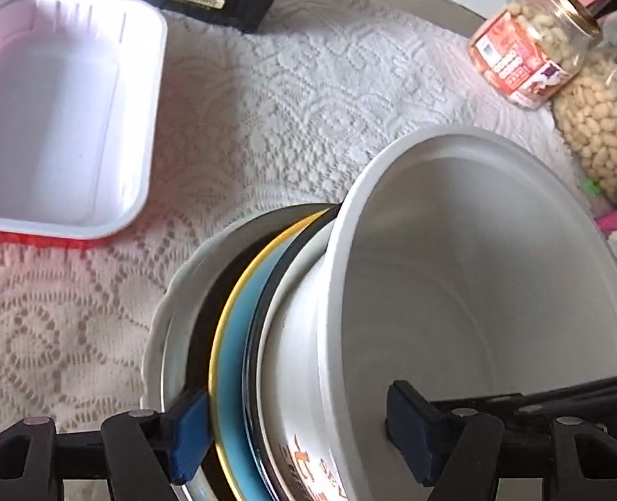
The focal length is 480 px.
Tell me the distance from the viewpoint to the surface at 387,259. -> 0.180 meters
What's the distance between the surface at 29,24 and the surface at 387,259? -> 0.269 meters
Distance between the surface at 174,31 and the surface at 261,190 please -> 0.148 meters
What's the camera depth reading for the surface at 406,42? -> 0.467 meters
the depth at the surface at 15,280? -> 0.196 meters
